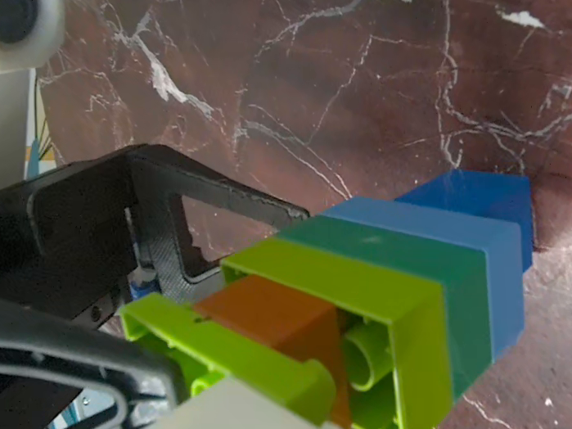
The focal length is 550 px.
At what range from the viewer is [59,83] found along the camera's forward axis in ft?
1.640

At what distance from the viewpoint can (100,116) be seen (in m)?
0.453

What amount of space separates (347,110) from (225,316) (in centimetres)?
13.7

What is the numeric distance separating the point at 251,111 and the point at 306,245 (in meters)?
0.157

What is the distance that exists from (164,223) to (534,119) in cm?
15.0

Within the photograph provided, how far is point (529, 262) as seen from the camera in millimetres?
188

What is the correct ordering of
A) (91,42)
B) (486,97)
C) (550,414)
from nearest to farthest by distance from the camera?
(486,97) < (550,414) < (91,42)

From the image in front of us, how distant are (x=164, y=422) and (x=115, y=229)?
0.463 feet

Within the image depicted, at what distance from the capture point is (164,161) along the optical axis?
23.2 cm

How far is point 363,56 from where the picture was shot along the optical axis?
22.8cm

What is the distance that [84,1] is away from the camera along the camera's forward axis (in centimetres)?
41.4

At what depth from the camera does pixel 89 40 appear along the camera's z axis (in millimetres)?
428

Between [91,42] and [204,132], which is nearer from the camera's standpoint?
[204,132]

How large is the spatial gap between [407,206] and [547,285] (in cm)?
6.7

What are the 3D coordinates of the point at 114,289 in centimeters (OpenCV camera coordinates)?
(-6.7, 2.7, 24.0)

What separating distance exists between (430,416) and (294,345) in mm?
38

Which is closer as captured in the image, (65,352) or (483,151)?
(65,352)

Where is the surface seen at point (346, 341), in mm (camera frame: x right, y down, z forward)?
(14, 27, 127)

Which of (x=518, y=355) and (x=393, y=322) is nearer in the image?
(x=393, y=322)

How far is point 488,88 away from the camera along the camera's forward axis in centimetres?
18.7

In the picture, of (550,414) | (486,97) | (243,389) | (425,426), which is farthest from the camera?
(550,414)

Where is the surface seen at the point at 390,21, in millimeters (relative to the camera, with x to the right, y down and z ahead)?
(42, -72, 211)

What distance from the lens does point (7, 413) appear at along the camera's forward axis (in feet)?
0.594
